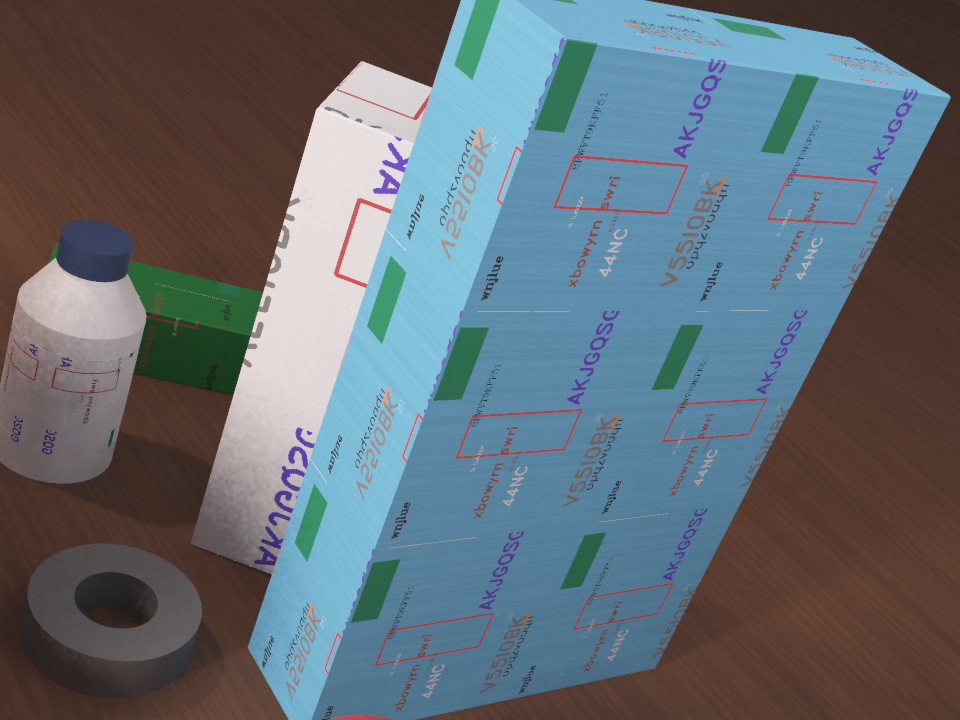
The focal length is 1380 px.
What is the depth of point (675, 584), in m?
0.605
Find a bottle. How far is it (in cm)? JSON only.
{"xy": [71, 358], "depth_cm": 58.1}
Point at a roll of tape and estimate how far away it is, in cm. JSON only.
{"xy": [100, 648], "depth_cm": 51.1}
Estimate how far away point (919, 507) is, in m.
0.865
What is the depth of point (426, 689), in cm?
55.1
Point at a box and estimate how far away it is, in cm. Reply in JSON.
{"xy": [576, 346], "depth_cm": 47.7}
